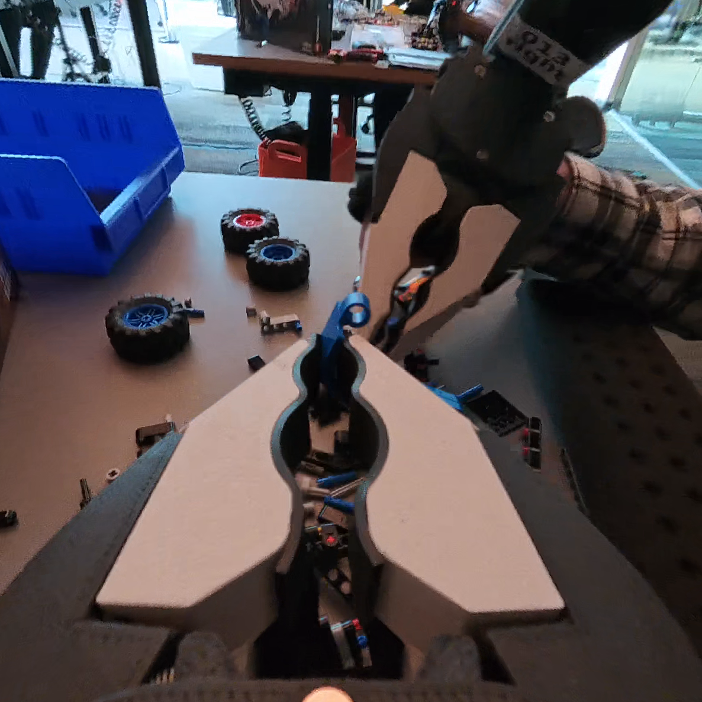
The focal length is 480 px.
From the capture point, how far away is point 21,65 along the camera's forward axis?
9.061 feet

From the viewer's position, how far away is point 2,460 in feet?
0.85

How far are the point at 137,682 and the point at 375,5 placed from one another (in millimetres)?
5059

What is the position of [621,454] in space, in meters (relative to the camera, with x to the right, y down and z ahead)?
(0.149, 0.060, 0.268)

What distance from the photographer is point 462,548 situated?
2.75 inches

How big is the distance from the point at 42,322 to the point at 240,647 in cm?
37.2

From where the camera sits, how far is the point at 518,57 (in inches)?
9.42

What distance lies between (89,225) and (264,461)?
1.208ft

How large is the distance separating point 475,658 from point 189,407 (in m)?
0.28

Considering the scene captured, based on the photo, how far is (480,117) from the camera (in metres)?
0.24

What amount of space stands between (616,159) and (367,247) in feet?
11.01

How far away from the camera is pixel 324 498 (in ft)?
0.82

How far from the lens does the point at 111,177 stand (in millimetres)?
548

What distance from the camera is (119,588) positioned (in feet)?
0.20

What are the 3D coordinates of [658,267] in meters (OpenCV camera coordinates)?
(0.211, -0.054, 0.347)

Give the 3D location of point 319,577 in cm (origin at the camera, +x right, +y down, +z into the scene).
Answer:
(-1.6, 11.1, 22.1)

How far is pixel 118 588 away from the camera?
0.06 m

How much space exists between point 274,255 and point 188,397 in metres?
0.17
